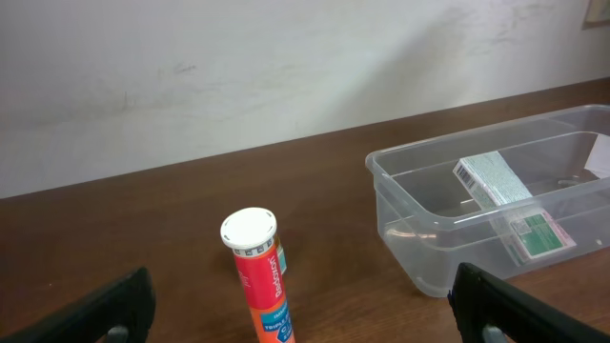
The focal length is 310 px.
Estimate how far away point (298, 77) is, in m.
0.593
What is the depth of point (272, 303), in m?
0.204
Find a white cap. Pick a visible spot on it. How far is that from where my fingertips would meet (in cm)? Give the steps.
Where the fingertips would meet: pixel (302, 281), depth ~ 9.5 cm
White cap: pixel (249, 228), depth ~ 18.3 cm
Ahead = object depth - fingertip depth = 18.3 - 9.5 = 8.8 cm
Right of the fingertips ~ -3.2 cm
Down from the fingertips ~ -0.1 cm
Distance = sqrt(ahead**2 + right**2 + down**2) = sqrt(8.8**2 + (-3.2)**2 + (-0.1)**2) = 9.4 cm
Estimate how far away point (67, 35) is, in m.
0.478
